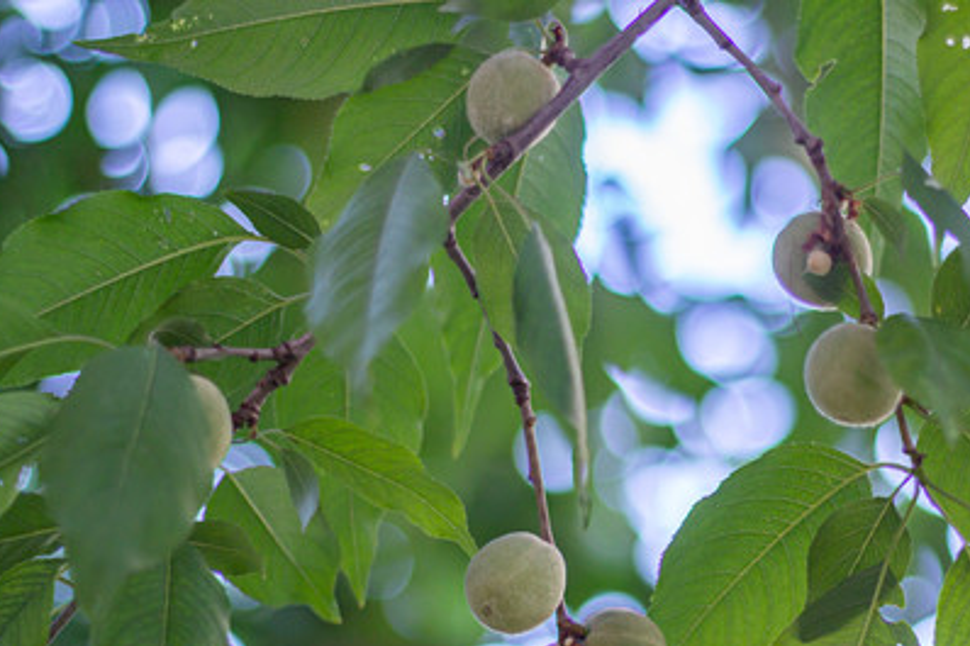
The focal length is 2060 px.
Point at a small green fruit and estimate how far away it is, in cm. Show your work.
Position in the image: (849, 376)
Edges: (829, 330), (873, 425)
Size in pixels = √((873 − 829)² + (425 − 330)²) = 105 px
Actual size ≈ 3.0 cm
Distance = focal length × actual size / size in pixels = 2060 × 3.0 / 105 = 58.9 cm
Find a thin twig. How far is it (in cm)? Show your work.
Position in the image: (515, 386)
Edges: (452, 230), (552, 542)
Size in pixels = √((552 − 452)² + (542 − 230)²) = 328 px
Actual size ≈ 10.5 cm
Distance = focal length × actual size / size in pixels = 2060 × 10.5 / 328 = 65.9 cm
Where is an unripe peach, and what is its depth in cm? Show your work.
Position in the image: (515, 583)
Edges: (476, 615), (554, 547)
Size in pixels = √((554 − 476)² + (615 − 547)²) = 103 px
Actual size ≈ 3.1 cm
Distance = focal length × actual size / size in pixels = 2060 × 3.1 / 103 = 62.0 cm
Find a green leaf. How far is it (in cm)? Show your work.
Position in the image: (554, 347)
Edges: (527, 235), (588, 518)
Size in pixels = √((588 − 527)² + (518 − 235)²) = 289 px
Actual size ≈ 7.2 cm
Distance = focal length × actual size / size in pixels = 2060 × 7.2 / 289 = 51.3 cm
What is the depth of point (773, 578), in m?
0.649
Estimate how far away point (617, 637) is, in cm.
61.0
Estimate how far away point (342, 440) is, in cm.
63.9
